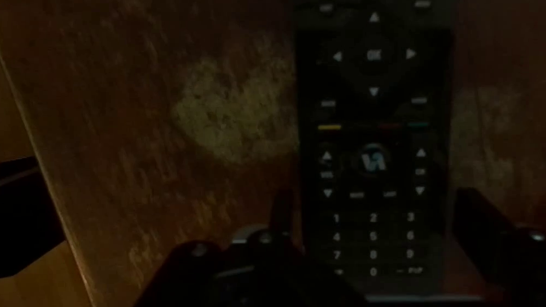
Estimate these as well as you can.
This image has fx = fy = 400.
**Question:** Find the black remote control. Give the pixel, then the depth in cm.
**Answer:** column 376, row 112, 14.3 cm

